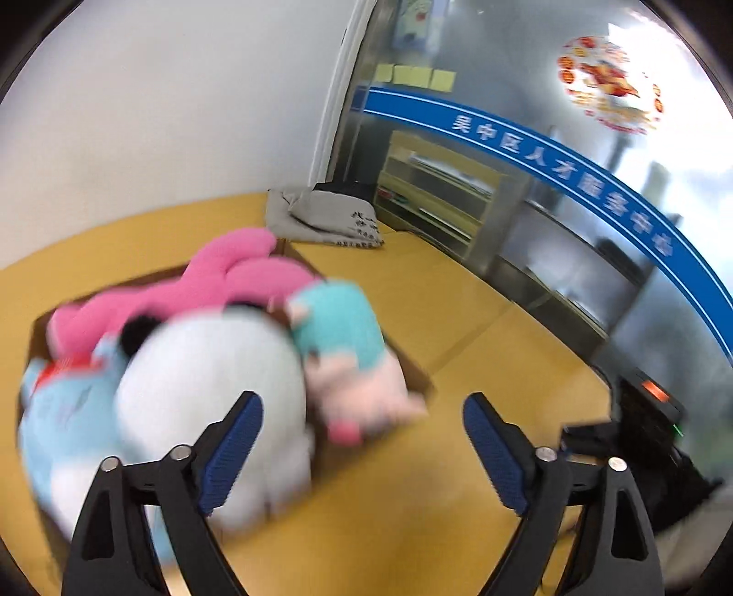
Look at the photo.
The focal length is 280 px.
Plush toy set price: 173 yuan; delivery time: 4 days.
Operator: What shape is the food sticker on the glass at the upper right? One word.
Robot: Round
Operator: The folded grey cloth seen at (330, 220) is how far from the camera? Report lengths in millimeters. Return JSON.
Robot: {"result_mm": 684}
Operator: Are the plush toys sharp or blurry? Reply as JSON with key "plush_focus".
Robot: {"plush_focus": "blurry"}
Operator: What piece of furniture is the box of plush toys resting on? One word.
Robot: Table
Operator: Checking: how far is the surface at (559, 162) from my camera right now? Report lengths in millimeters. Return JSON.
Robot: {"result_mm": 485}
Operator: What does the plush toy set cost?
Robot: 173 yuan
Operator: If you measured straight from the surface at (574, 278) to the folded grey cloth seen at (330, 220) with a ruler, what would you get? Report lengths in millimeters. Return JSON.
Robot: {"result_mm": 661}
